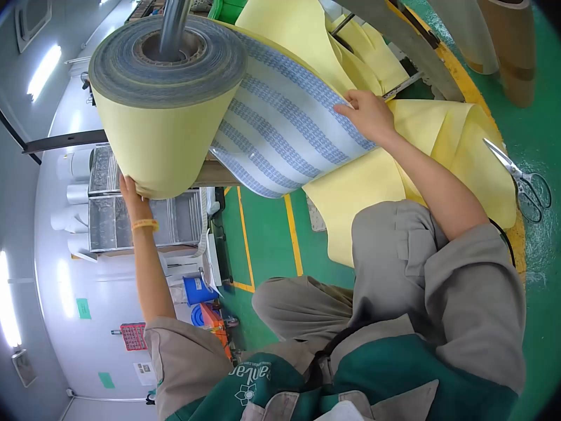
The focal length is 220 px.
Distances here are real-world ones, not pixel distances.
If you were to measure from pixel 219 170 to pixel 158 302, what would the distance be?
429 millimetres

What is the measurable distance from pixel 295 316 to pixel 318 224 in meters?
0.413

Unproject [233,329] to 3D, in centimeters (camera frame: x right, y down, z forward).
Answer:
(-50.5, 128.2, 203.9)

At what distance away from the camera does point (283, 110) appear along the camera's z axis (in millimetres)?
389

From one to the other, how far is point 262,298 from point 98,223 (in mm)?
2738

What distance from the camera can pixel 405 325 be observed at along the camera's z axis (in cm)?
19.6

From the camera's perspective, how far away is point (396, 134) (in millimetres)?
264

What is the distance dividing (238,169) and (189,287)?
2425mm

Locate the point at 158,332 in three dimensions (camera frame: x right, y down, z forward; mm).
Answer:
(-195, 195, 266)

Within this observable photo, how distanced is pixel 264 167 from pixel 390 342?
0.433 m

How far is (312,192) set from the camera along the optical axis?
64.9cm

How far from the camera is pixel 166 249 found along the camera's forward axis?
2.361 metres

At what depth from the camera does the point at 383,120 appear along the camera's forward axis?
0.272 metres

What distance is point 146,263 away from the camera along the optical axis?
0.343m

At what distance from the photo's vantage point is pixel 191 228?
2.734m

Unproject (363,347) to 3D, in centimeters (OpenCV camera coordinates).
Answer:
(9.4, 15.3, 19.5)

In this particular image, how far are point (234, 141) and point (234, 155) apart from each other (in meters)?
0.044

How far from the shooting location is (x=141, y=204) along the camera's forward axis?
398 mm
